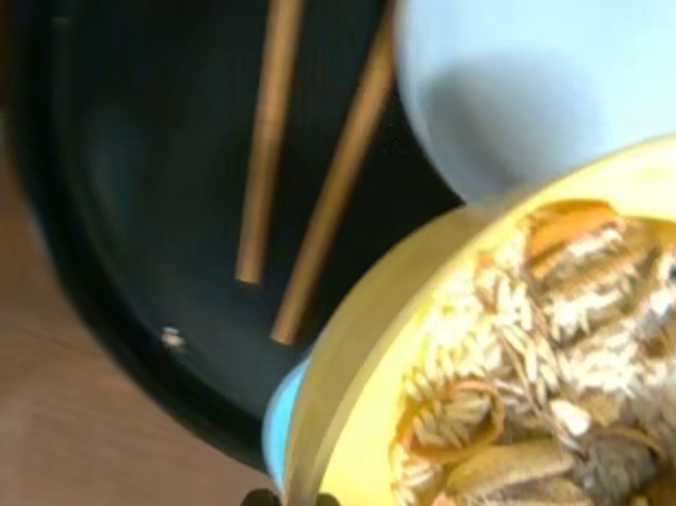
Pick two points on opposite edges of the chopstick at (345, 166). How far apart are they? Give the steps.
Real size ~ 14.4 cm
Opposite edges: (283, 343), (392, 35)
Size in the image = sqrt((392 - 283)**2 + (343 - 35)**2) = 327 px
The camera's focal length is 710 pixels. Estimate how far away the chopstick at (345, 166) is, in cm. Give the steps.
Depth = focal length * real size / size in the image = 710 * 14.4 / 327 = 31.3 cm
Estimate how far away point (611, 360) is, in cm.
12.1
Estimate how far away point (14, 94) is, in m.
0.300
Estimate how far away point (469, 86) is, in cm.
29.7
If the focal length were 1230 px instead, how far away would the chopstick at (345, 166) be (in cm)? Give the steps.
Depth = focal length * real size / size in the image = 1230 * 14.4 / 327 = 54.2 cm
